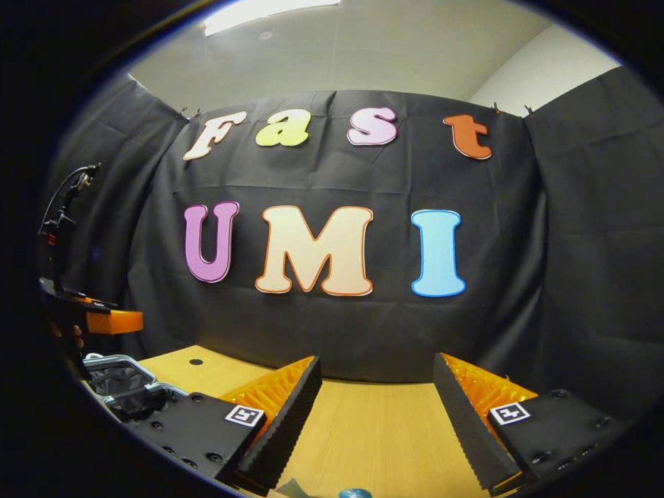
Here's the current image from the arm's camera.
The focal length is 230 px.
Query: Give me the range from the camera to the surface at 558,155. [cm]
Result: approximately 52 cm
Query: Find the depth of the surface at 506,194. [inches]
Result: approximately 26 in
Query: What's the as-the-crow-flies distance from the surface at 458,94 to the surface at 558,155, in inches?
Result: approximately 80 in
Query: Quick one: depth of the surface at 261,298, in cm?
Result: approximately 73 cm
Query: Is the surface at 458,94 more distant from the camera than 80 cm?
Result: yes
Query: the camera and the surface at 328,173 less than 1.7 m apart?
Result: yes
